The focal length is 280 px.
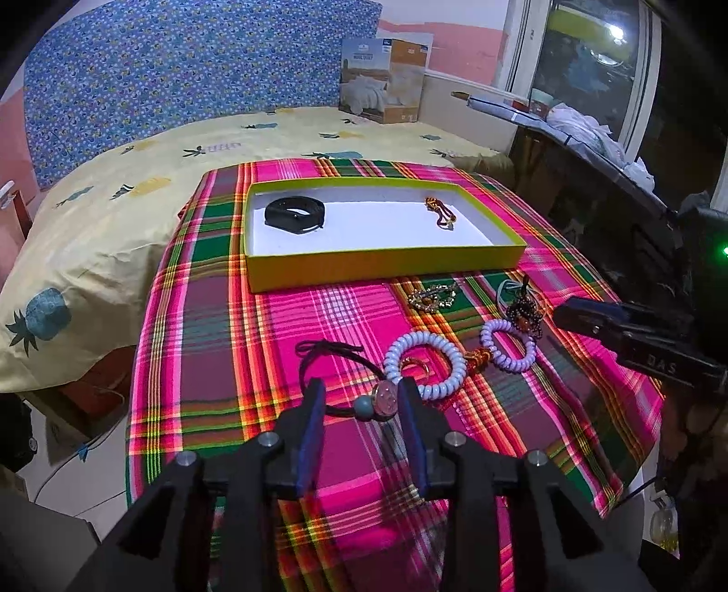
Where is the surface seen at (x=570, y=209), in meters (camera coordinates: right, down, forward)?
(1.070, -0.527, 1.055)

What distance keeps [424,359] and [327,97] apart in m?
1.732

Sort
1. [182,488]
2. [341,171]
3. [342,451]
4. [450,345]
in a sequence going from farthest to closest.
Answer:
[341,171]
[450,345]
[342,451]
[182,488]

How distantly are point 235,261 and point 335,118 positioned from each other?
1.365 metres

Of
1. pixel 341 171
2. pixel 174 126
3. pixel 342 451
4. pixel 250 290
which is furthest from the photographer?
pixel 174 126

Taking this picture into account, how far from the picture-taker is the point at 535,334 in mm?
215

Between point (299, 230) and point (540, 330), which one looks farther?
point (299, 230)

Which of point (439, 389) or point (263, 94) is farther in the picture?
point (263, 94)

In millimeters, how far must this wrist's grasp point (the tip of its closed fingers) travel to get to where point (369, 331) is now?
69

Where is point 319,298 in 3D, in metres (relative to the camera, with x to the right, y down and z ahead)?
(-0.030, -0.011, 0.209)

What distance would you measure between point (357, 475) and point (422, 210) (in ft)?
1.032

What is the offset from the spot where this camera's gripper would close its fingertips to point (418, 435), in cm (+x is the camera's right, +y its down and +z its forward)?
(1.9, 0.4, -4.9)

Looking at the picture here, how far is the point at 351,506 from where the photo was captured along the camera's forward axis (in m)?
0.115

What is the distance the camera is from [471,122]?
1.153 metres

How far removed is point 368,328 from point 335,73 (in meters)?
1.737

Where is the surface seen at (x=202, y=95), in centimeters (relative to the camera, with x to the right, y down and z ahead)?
(-73.9, -101.5, 85.2)

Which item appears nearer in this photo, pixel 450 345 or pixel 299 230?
pixel 450 345

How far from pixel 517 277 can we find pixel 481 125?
1.346 metres

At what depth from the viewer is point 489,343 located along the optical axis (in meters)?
0.193

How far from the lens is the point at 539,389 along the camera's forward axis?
178mm

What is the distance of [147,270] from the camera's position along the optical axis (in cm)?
37.2

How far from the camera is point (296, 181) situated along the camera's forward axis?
0.289m

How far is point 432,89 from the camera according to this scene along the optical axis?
1180 mm

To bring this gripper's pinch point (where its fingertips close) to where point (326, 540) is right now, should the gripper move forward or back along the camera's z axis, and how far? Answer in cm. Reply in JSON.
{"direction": "back", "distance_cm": 3.0}

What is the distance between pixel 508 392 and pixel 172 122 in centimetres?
150.9

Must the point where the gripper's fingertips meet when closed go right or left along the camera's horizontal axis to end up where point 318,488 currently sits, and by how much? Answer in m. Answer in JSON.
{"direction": "left", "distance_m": 0.021}

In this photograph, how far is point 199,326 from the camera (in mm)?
174
